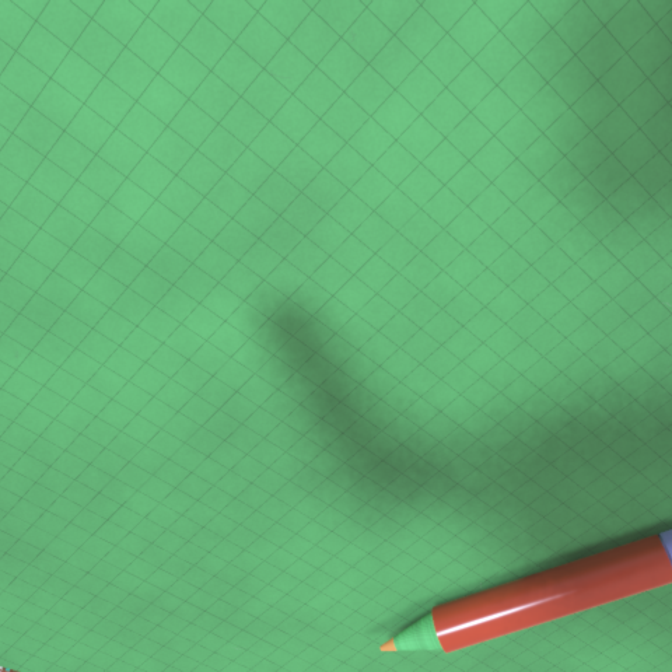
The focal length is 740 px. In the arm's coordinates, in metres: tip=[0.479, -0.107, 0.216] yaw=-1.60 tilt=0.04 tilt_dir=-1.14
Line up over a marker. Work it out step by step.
Marker: pixel (557, 592)
Going straight down, the gripper lands at: (331, 173)
Offset right in the image ≈ 0.075 m
Offset up in the image ≈ -0.153 m
Image right, in the arm's axes = (cos(yaw), sin(yaw)) = (cos(-1.60), sin(-1.60)) = (-0.029, -1.000)
Image up, in the arm's axes = (-sin(yaw), cos(yaw)) = (1.000, -0.029)
Move = offset right × image right + offset up × image up = 0.075 × (-0.029, -1.000) + (-0.153) × (1.000, -0.029) = (-0.155, -0.071) m
Target = tip + move = (0.479, -0.107) + (-0.155, -0.071) = (0.324, -0.178) m
Length of the move = √((-0.155)² + (-0.071)²) = 0.170 m
Already lined up (within 0.02 m)? 0.170 ≥ 0.02, so no
